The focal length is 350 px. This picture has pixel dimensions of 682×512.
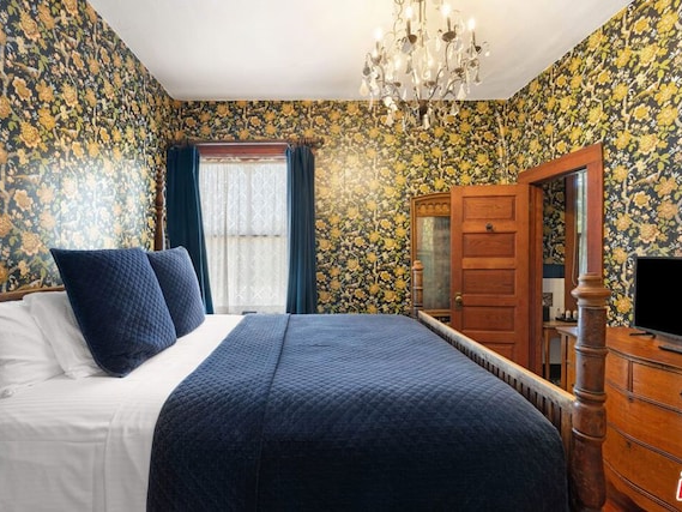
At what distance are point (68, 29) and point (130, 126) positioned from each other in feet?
2.34

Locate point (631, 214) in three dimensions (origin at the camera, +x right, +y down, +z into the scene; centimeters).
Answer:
(174, -25, 203)

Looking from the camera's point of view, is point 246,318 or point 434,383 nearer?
point 434,383

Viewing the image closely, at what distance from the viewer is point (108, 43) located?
2.34 m

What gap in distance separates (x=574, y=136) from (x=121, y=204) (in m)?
3.33

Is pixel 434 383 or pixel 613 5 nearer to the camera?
pixel 434 383

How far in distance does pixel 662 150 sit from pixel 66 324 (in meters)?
2.99

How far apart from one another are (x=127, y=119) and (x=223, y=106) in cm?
100

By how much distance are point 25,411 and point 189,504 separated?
1.95 ft

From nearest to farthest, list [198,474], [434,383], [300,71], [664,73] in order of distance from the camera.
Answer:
[198,474] < [434,383] < [664,73] < [300,71]

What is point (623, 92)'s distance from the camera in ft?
6.85

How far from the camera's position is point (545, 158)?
2.85 m

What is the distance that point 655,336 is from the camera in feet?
5.84

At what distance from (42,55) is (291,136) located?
1880 mm

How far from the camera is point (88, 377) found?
131 centimetres

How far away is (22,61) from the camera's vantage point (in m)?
1.68

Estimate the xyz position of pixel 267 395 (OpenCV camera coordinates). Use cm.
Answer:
(-22, 42, 106)

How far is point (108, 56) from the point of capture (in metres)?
2.35

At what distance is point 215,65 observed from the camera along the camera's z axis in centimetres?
276

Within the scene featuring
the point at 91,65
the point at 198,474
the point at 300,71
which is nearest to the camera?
the point at 198,474

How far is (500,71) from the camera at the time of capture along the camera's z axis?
2.83 m

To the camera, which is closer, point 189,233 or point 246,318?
point 246,318

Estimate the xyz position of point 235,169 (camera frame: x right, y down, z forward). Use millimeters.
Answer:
(-1018, -838, 3412)
